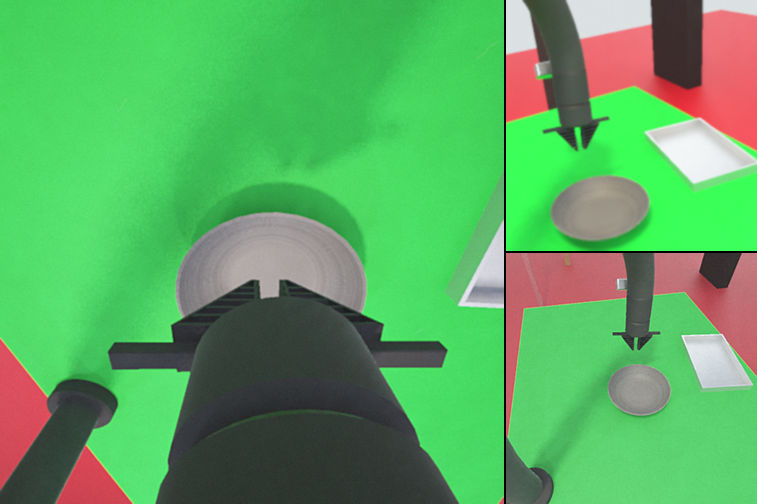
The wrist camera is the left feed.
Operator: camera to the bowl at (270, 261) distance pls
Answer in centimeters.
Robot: Roughly 25.8cm.
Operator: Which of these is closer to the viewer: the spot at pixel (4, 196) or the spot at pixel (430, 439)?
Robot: The spot at pixel (4, 196).
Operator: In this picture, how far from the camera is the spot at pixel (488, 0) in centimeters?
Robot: Roughly 16.6cm.
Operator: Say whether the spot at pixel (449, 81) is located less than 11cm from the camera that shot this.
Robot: Nope.
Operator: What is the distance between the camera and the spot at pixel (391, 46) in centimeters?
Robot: Roughly 17.8cm.
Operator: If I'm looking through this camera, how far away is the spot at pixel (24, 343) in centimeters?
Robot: Roughly 33.1cm.
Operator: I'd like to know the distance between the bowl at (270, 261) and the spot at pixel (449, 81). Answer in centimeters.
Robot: Roughly 19.2cm.
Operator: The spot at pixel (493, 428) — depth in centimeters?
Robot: Roughly 38.6cm.
